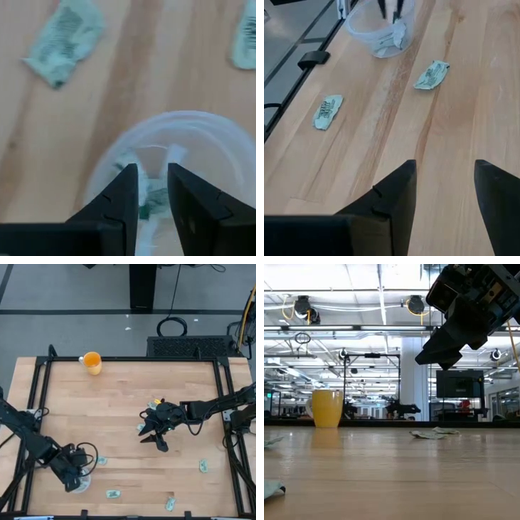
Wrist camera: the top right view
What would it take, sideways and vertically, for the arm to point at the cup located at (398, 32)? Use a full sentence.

Aiming the tool tip at the cup located at (398, 32) without moving forward requires 4.4 cm to the left and 6.9 cm up.

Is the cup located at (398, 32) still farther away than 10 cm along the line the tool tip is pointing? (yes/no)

yes

